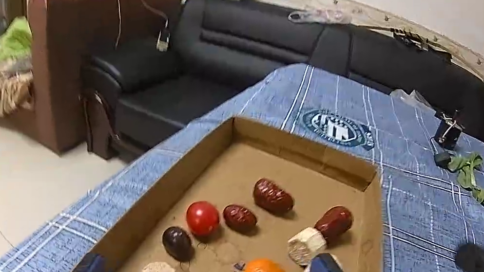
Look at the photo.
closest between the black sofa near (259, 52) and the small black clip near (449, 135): the small black clip
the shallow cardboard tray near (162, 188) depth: 0.272 m
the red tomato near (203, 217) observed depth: 0.252 m
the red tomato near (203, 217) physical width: 0.029 m
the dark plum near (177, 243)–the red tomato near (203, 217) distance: 0.032 m
